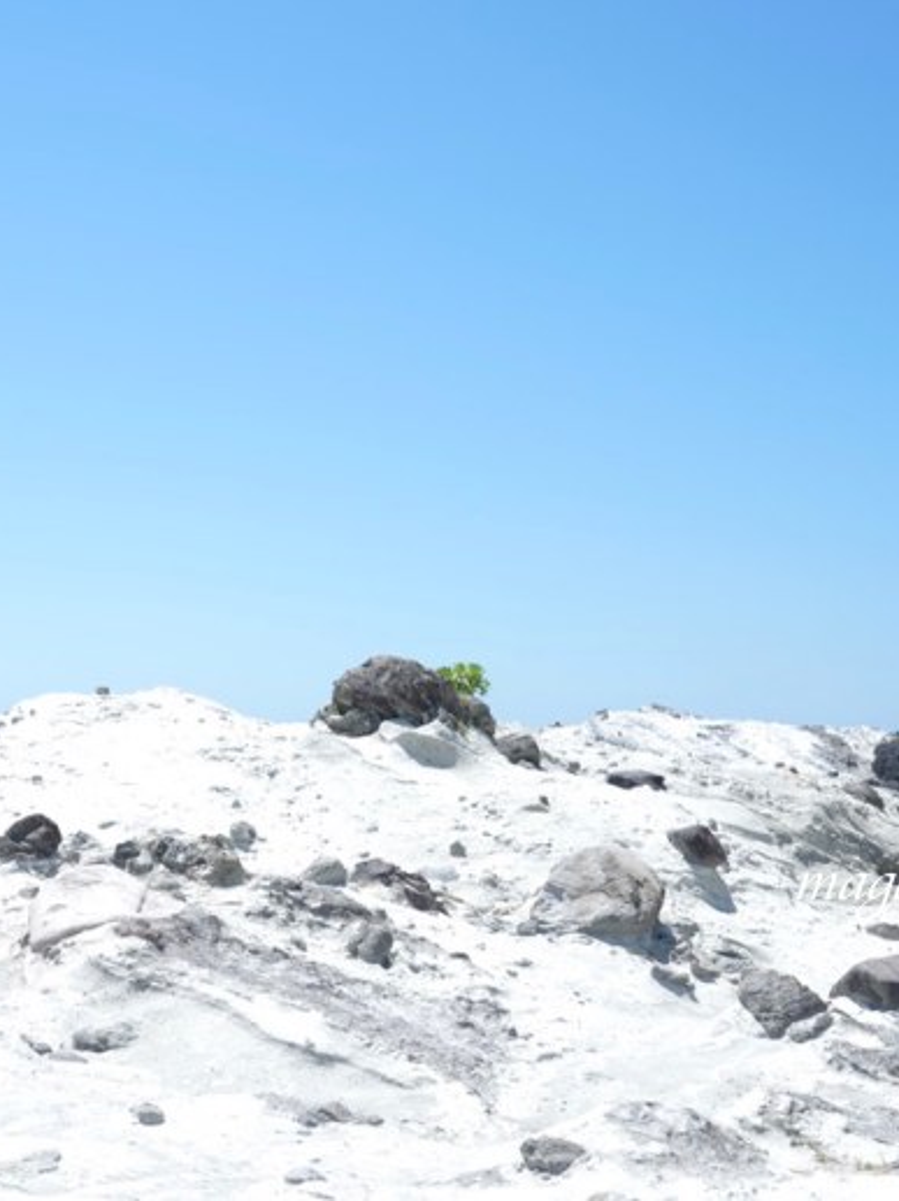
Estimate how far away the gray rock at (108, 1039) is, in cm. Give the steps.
Endpoints: (70, 1043), (137, 1034)
Real size ≈ 32.4 cm
Apparent size = sqrt((137 - 70)^2 + (1043 - 1034)^2) = 68 px
Focal length ≈ 1650 px
Depth = focal length * real size / apparent size = 1650 * 32.4 / 68 = 786.2 cm
